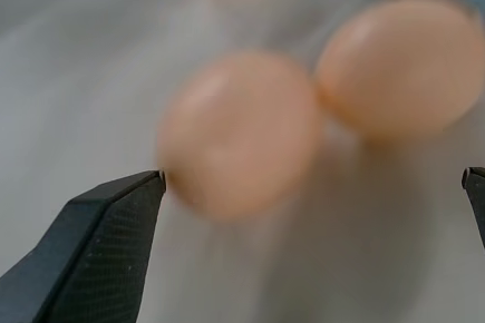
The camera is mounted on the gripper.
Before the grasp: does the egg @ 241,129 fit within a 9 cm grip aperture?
Yes
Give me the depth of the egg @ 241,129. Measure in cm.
9.9 cm
